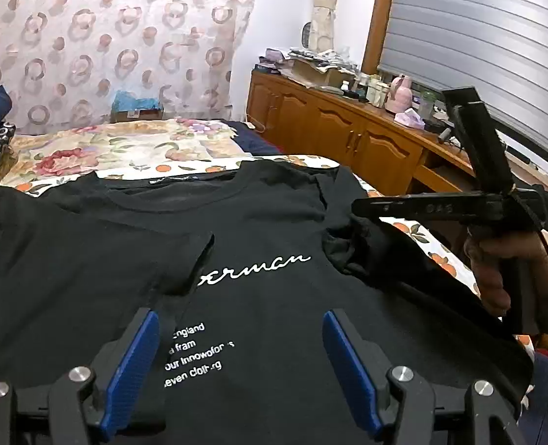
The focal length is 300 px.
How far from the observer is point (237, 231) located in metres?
0.290

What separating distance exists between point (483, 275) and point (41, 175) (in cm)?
115.1

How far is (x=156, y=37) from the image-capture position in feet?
5.387

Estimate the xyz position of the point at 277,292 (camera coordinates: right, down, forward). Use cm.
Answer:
(0.3, 5.6, 23.8)

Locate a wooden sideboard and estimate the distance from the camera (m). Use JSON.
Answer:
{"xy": [347, 140], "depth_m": 1.570}

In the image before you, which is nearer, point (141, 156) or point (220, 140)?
point (141, 156)

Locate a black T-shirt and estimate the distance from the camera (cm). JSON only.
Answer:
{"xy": [254, 301], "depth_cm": 22.4}

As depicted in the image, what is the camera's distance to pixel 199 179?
36.3 cm

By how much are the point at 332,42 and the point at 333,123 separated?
2.780 ft

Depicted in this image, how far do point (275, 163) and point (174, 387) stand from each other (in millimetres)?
310

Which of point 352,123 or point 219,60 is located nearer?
point 352,123

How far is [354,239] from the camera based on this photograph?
0.296 meters

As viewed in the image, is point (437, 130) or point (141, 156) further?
point (437, 130)

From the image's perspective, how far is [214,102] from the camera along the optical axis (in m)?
2.117

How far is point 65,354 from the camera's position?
0.469 ft

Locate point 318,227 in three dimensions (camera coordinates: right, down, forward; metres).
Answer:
(0.049, 0.005, 0.324)

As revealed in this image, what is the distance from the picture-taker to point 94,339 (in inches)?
6.29

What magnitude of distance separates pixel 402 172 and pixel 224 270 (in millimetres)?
1284

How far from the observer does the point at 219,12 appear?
5.659 feet
